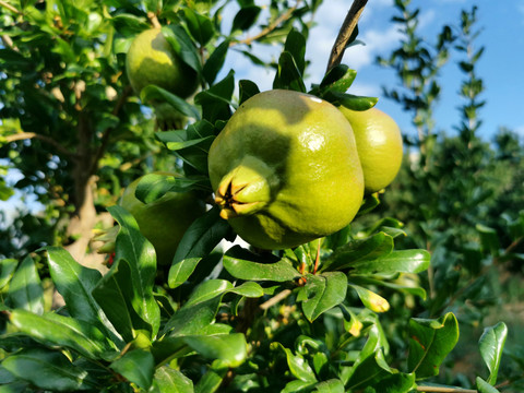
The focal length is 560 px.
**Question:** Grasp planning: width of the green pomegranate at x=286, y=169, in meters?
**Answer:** 0.085 m

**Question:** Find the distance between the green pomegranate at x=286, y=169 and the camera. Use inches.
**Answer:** 11.8 in

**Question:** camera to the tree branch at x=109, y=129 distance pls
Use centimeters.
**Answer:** 57.3 cm

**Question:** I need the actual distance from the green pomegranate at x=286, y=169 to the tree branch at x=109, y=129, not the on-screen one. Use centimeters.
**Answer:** 32.6 cm

